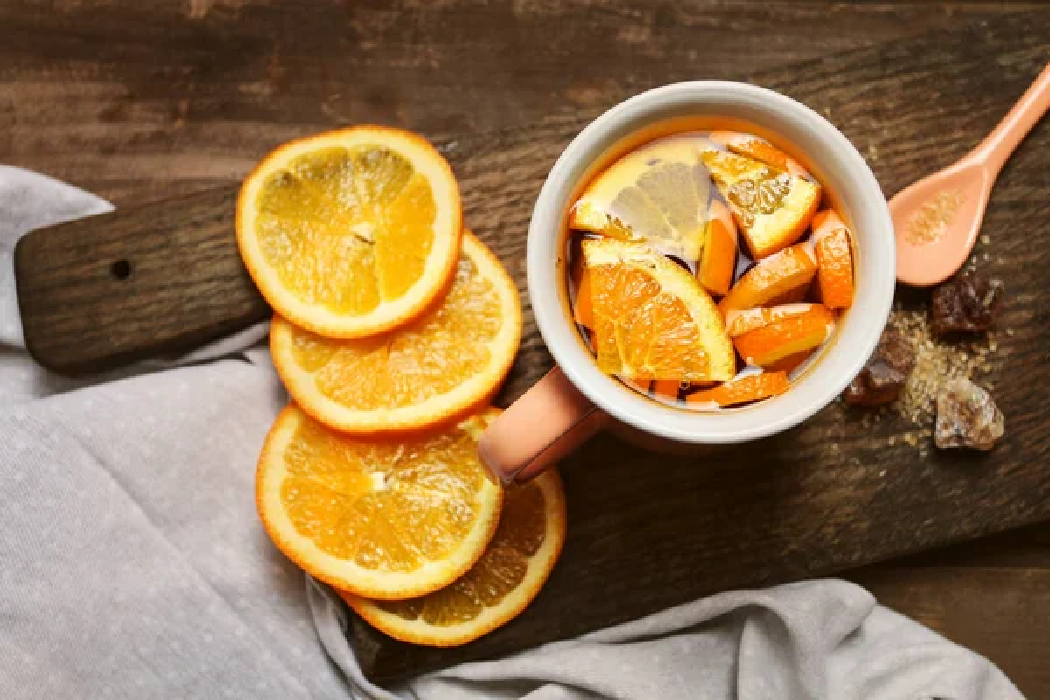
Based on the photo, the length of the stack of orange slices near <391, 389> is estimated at one hundred sixty-one millimetres.
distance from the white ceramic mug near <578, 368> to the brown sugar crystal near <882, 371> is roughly one hundred seventeen millimetres
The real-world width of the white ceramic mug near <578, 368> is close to ninety-four millimetres.
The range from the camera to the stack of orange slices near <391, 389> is four hundred fifty-seven millimetres.
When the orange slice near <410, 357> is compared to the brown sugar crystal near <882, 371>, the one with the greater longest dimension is the orange slice.
